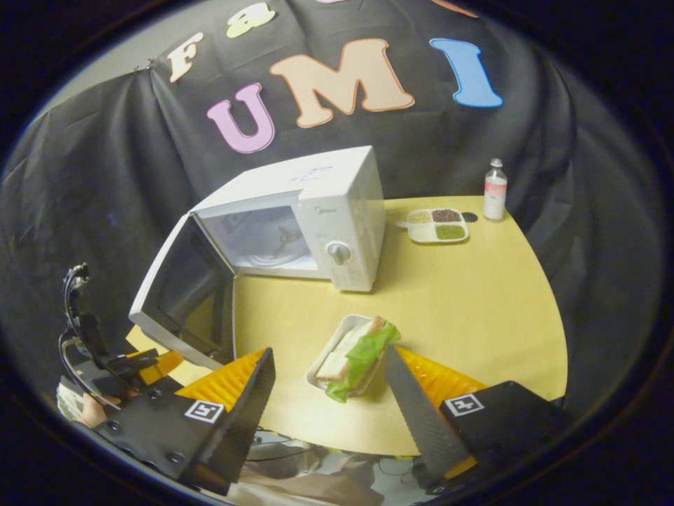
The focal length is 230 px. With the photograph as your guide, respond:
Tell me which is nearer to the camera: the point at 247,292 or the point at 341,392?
the point at 341,392

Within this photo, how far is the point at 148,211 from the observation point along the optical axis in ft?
2.340

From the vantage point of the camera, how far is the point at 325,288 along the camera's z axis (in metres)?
0.493

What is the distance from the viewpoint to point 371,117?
1.725 feet

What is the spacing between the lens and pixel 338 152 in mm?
505

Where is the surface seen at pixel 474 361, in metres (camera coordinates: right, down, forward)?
(0.218, 0.187, 0.264)

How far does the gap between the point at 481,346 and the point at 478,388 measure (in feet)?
0.920

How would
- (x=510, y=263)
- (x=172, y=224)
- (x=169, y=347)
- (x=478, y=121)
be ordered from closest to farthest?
(x=169, y=347) → (x=510, y=263) → (x=478, y=121) → (x=172, y=224)

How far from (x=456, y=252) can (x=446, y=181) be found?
0.984 feet

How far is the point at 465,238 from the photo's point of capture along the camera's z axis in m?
0.470

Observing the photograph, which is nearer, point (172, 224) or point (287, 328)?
point (287, 328)

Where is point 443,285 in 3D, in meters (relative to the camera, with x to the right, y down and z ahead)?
(0.208, 0.070, 0.404)

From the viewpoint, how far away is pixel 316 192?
0.319 meters

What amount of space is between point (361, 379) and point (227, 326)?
0.341 m

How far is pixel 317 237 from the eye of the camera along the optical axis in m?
0.371

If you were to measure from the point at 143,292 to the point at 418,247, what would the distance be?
0.559 metres

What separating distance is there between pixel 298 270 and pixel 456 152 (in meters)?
0.583

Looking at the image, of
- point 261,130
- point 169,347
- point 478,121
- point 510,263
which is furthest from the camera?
point 261,130

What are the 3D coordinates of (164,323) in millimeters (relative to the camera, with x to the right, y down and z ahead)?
(-257, 118, 249)

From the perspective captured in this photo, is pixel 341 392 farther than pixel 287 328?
No

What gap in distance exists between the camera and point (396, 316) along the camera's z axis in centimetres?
38.6

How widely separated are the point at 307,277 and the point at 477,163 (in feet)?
2.029

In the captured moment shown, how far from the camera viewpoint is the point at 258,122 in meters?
0.601
